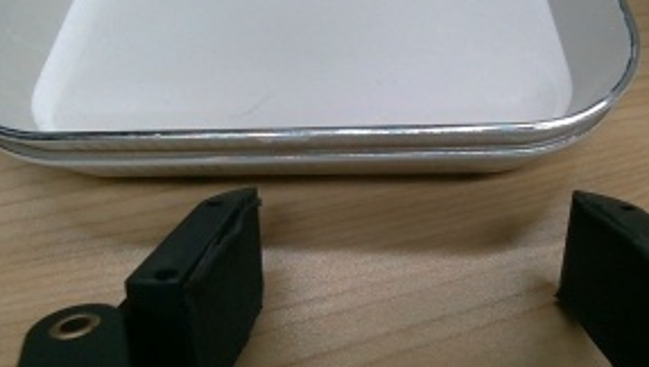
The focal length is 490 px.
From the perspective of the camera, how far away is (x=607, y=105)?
0.307ft

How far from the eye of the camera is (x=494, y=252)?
0.349 ft

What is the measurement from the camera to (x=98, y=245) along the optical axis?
114 mm

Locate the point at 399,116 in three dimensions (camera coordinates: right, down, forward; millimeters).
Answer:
(19, -17, 123)

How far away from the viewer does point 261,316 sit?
103 mm

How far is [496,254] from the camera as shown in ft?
0.35

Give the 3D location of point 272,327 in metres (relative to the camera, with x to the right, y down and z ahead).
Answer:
(-0.011, 0.030, 0.102)

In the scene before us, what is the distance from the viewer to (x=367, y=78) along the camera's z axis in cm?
13.0

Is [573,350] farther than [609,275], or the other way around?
[573,350]

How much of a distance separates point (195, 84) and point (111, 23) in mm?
37

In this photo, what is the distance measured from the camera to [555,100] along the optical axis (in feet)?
0.40

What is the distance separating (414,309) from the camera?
3.99 inches

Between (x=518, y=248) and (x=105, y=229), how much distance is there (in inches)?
3.70

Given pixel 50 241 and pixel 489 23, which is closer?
pixel 50 241

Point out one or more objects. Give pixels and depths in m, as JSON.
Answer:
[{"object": "white tray", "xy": [283, 139], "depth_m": 0.093}]

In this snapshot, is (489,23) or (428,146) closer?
(428,146)

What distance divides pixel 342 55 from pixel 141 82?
54mm

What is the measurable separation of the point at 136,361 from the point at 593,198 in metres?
0.08
